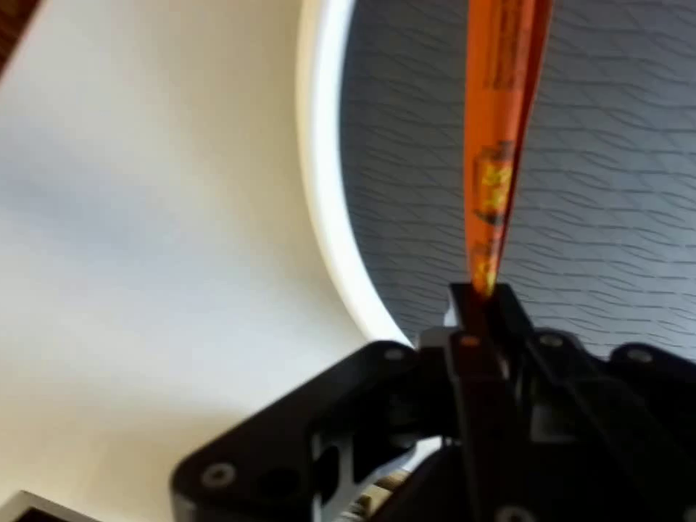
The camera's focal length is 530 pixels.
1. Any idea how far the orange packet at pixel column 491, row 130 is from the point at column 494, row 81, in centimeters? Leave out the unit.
1.1
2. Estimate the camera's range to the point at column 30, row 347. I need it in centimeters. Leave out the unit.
36.9
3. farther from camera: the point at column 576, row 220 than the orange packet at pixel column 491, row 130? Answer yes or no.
Yes
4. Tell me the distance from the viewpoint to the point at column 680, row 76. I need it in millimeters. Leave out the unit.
204
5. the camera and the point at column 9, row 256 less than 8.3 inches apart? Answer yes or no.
No
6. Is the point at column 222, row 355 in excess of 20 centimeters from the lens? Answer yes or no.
Yes
